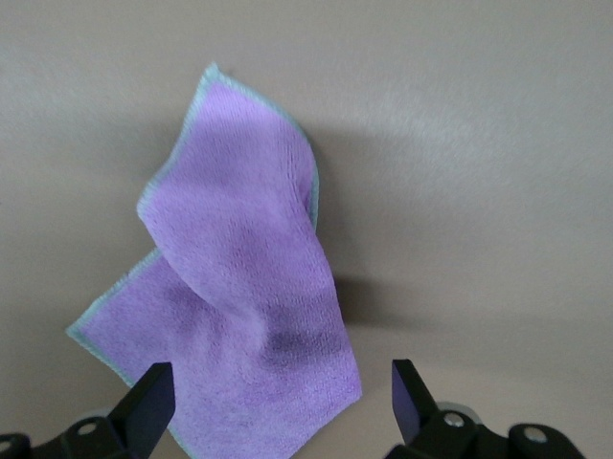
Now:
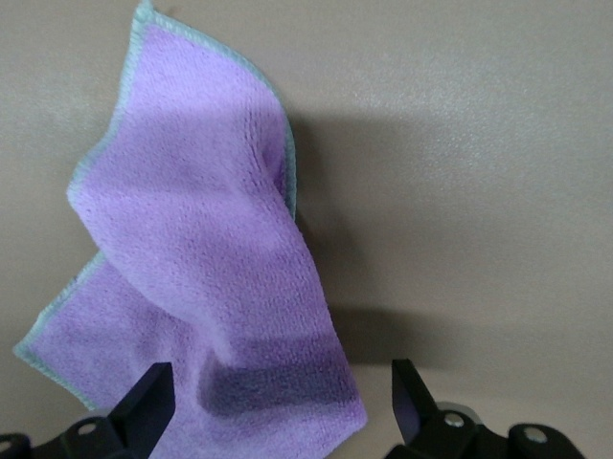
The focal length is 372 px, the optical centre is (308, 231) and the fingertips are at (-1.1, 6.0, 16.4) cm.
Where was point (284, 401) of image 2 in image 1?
[304, 374]
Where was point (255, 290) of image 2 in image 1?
[288, 289]
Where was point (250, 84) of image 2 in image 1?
[290, 133]
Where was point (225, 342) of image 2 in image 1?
[264, 328]
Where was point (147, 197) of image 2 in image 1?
[202, 213]
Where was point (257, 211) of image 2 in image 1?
[292, 231]
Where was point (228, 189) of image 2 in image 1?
[269, 213]
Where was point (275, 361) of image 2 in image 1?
[301, 343]
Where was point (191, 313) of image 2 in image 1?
[234, 305]
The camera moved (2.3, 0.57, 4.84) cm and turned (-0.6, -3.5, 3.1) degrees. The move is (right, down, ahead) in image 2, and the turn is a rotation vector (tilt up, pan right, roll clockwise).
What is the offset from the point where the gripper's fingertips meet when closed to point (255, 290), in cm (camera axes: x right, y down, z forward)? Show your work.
Match in image 1: (288, 289)
Lens distortion: small
With the camera's turn undone = (288, 289) rotated by (0.6, 3.5, -3.1) degrees = (314, 285)
Disparity in x = 314 - 255 = 59 px
Pixels from centre = 314 - 308 = 6 px
Depth = (focal length · move right - pixels from centre · move ahead) / disparity = (372 · 2.3 - 6 · 4.84) / 59 = (855.6 - 29.04) / 59 = 826.56 / 59 = 14.0 cm
Right of the camera = (x - centre x) · depth / focal length = (255 - 308) · 14.0 / 372 = -2.0 cm
Down from the camera = (y - centre y) · depth / focal length = (290 - 231) · 14.0 / 372 = 2.2 cm
From the fingertips = (right, down, depth) - fingertips = (-2.0, 2.2, 14.0) - (-1.1, 6.0, 16.4) = (-0.9, -3.8, -2.4) cm
Between the fingers? no
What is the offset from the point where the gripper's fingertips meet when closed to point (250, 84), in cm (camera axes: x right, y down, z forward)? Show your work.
Match in image 1: (290, 133)
Lens distortion: small
With the camera's turn undone = (290, 133) rotated by (0.6, 3.5, -3.1) degrees = (307, 129)
Disparity in x = 307 - 250 = 57 px
Pixels from centre = 307 - 308 = -1 px
Depth = (focal length · move right - pixels from centre · move ahead) / disparity = (372 · 2.3 - (-1) · 4.84) / 57 = (855.6 - (-4.84)) / 57 = 860.44 / 57 = 15.1 cm
Right of the camera = (x - centre x) · depth / focal length = (250 - 308) · 15.1 / 372 = -2.4 cm
Down from the camera = (y - centre y) · depth / focal length = (84 - 231) · 15.1 / 372 = -6.0 cm
From the fingertips = (right, down, depth) - fingertips = (-2.4, -6.0, 15.1) - (-1.1, 6.0, 16.4) = (-1.3, -12.0, -1.3) cm
Between the fingers? no
